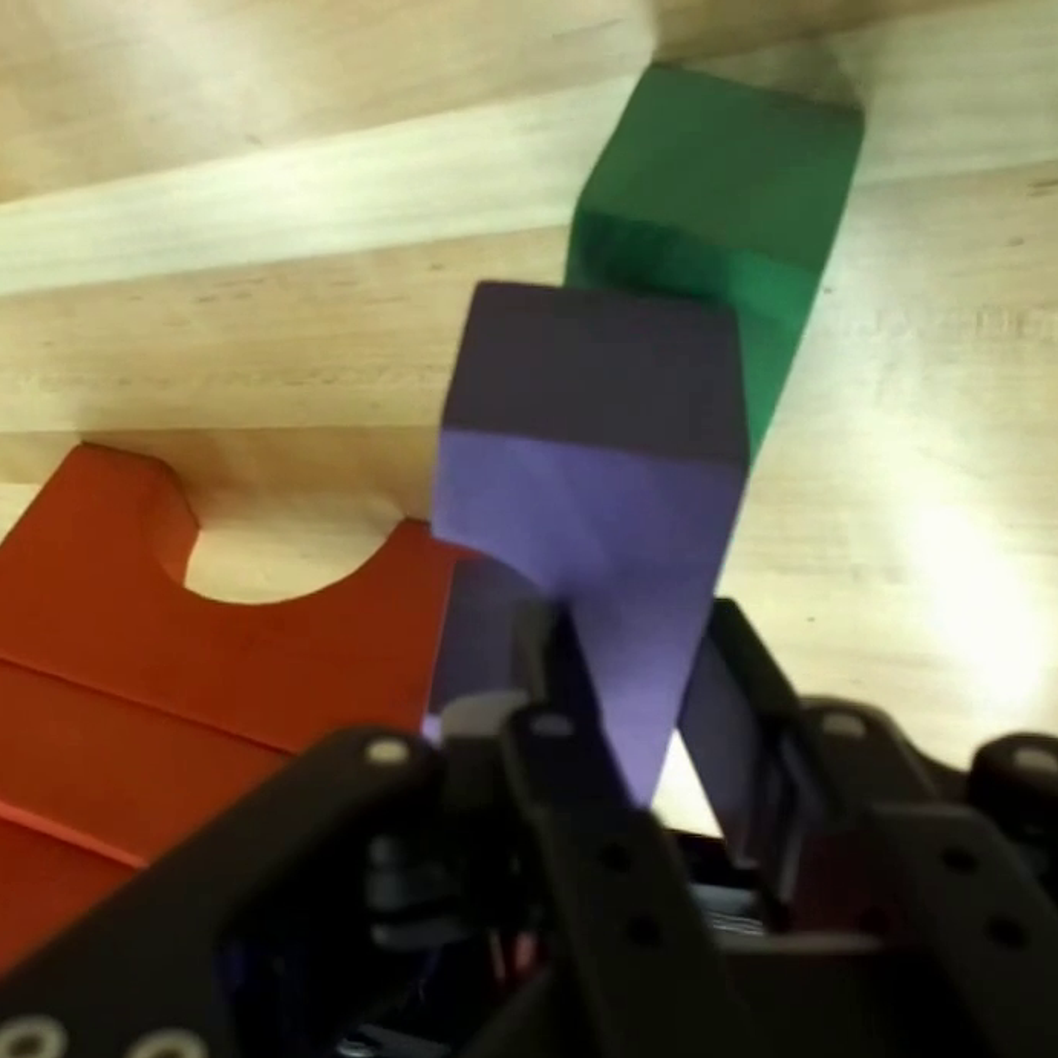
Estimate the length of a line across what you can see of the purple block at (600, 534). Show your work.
Actual size ≈ 3.8 cm
Endpoints: (433, 493), (721, 565)
Apparent size = √((721 - 433)² + (565 - 493)²) = 297 px
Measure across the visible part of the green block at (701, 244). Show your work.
Actual size ≈ 3.5 cm
Endpoints: (578, 203), (820, 285)
Apparent size = √((820 - 578)² + (285 - 203)²) = 256 px
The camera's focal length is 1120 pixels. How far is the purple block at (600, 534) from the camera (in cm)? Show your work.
Depth = focal length × actual size / apparent size = 1120 × 3.8 / 297 = 14.3 cm
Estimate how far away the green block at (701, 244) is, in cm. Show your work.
Depth = focal length × actual size / apparent size = 1120 × 3.5 / 256 = 15.3 cm
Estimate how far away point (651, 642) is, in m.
0.156
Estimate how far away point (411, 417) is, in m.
0.273
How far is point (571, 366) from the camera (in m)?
0.148
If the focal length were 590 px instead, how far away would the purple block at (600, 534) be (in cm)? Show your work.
Depth = focal length × actual size / apparent size = 590 × 3.8 / 297 = 7.5 cm
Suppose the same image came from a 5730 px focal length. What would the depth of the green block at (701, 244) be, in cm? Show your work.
Depth = focal length × actual size / apparent size = 5730 × 3.5 / 256 = 78.3 cm
